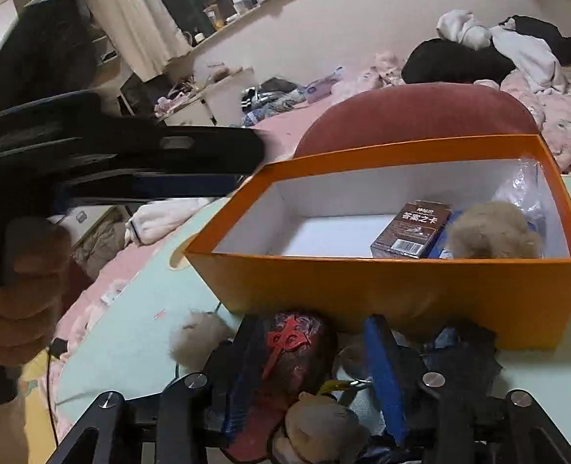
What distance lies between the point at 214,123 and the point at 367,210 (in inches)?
53.97

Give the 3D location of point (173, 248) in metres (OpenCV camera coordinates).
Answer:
(-0.162, 0.022, 0.418)

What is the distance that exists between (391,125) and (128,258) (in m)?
0.923

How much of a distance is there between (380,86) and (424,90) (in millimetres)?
787

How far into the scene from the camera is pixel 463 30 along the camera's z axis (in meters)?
0.691

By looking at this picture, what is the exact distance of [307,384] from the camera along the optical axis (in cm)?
13.9

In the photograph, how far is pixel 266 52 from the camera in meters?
1.435

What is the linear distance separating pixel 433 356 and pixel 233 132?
11.8 centimetres

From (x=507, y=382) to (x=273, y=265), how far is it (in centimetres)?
14.0

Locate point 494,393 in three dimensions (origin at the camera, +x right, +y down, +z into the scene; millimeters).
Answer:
(99, 78, 105)

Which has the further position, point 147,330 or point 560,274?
point 147,330

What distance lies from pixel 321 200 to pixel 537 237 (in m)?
0.198

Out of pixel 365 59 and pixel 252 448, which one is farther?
pixel 365 59

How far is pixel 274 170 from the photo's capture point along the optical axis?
0.291 m

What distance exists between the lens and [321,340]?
0.514 ft

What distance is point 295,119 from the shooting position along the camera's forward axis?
1.254 metres

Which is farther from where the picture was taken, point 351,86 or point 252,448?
point 351,86

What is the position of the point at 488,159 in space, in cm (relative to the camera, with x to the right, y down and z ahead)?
(14.3, -5.4, 17.7)

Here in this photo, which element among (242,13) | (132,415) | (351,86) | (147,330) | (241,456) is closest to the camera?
(132,415)

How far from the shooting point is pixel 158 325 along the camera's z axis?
11.03 inches

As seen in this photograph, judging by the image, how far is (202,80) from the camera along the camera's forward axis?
1518 millimetres

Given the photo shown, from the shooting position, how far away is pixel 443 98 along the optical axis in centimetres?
28.3

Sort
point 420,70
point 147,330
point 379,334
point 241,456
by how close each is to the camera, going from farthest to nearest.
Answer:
point 420,70 > point 147,330 > point 241,456 > point 379,334
